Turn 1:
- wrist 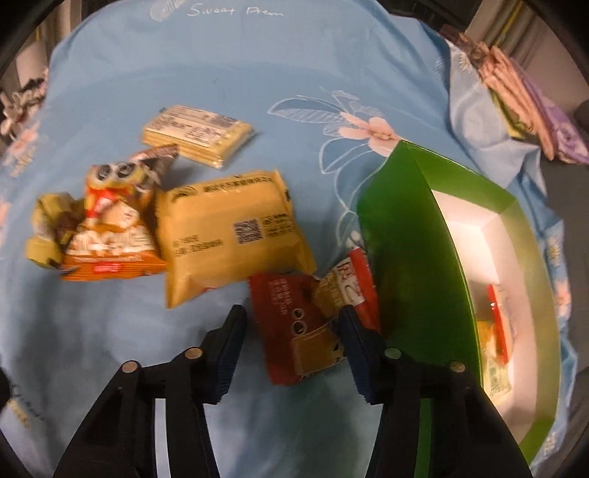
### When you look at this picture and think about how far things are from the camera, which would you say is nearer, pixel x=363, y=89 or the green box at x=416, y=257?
green box at x=416, y=257

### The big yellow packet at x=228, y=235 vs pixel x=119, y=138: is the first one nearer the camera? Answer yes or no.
Yes

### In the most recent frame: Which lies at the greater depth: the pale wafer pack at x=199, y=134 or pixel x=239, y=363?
pale wafer pack at x=199, y=134

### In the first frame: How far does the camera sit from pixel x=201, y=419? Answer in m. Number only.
0.050

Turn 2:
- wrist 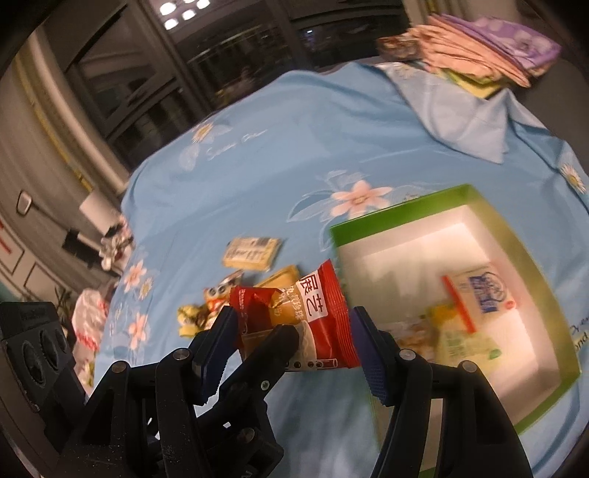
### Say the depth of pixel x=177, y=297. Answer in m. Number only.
0.401

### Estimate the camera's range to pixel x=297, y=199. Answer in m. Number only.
0.438

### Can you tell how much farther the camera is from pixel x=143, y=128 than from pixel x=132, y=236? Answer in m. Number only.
0.282

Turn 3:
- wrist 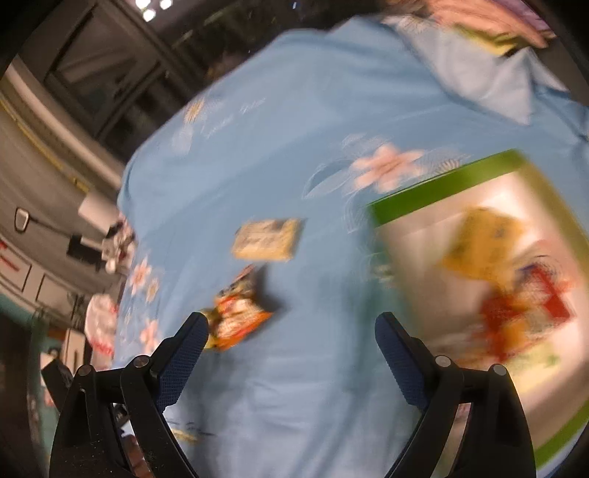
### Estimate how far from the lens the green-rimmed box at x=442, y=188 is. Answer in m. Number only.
0.171

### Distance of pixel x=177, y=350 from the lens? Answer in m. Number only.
0.075

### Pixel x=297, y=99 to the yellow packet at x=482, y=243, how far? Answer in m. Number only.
0.426

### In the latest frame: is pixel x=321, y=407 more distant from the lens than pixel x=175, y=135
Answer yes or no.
No

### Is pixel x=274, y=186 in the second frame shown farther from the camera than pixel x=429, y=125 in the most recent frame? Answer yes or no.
Yes

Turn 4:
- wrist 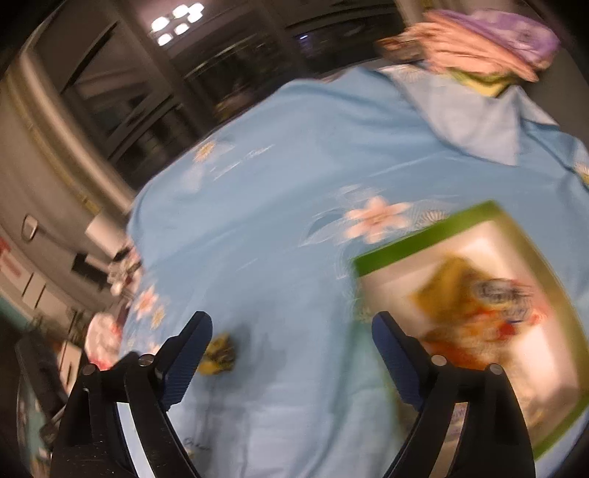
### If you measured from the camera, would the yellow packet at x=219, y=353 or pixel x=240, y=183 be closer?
yellow packet at x=219, y=353

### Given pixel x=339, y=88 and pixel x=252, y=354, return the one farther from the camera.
pixel x=339, y=88

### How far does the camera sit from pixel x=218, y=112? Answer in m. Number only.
1.028

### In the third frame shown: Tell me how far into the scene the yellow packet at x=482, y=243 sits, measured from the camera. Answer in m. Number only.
0.150

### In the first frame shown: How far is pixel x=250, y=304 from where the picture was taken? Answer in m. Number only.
0.130

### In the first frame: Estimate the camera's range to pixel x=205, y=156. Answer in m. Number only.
0.164

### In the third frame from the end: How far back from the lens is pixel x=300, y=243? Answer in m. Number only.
0.363

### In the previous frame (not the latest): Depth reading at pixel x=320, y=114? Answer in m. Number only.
0.402

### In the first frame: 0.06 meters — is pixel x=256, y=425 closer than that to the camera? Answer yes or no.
No

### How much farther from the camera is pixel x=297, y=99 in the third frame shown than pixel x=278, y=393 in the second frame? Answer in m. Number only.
0.171

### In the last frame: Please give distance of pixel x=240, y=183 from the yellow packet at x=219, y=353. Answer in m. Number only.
0.400

